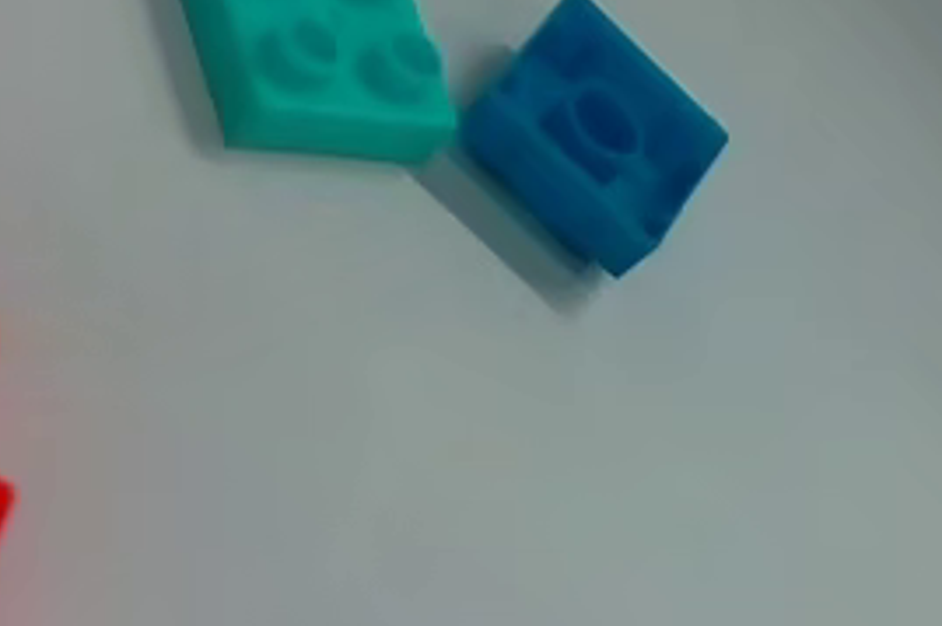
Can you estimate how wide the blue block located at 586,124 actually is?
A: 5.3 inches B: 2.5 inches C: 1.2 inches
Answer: C
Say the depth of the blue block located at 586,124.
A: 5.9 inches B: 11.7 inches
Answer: B
